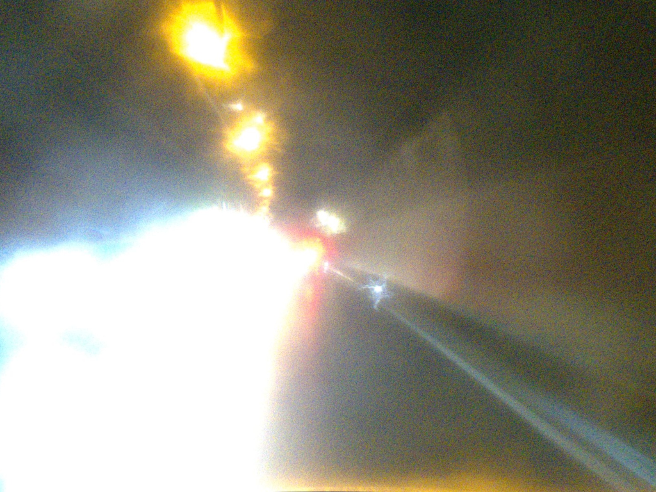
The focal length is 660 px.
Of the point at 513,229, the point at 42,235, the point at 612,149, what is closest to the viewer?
the point at 612,149

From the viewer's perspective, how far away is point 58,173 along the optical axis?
17.3 metres

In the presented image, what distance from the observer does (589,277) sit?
28.6 feet

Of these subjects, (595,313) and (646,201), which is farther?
(595,313)

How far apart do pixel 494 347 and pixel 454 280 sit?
262 inches

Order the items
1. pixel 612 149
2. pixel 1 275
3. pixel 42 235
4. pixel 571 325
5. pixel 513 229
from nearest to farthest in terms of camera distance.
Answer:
1. pixel 612 149
2. pixel 571 325
3. pixel 513 229
4. pixel 1 275
5. pixel 42 235

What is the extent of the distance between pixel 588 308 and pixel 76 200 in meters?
15.2

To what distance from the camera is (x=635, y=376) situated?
23.2 feet

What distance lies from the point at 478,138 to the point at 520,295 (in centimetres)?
406

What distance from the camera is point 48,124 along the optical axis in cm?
1624

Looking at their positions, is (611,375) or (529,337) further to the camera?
(529,337)

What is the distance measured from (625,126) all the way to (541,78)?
7.54 feet

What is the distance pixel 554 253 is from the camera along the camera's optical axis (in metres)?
9.97

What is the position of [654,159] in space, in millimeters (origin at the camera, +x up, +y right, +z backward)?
(895, 3548, -7187)

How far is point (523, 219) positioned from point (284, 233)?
18037 millimetres

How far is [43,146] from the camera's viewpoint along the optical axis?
1615 cm

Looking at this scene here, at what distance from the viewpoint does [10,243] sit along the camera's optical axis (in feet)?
49.5

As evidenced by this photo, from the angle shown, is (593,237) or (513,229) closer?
(593,237)

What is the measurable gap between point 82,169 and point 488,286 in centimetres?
1222

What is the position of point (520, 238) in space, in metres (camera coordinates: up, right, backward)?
(0.12, 3.35, -11.51)

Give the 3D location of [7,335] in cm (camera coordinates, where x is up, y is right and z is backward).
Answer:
(-143, -533, -1102)

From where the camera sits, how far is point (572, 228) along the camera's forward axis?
31.7 feet

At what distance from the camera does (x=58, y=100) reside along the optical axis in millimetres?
15491
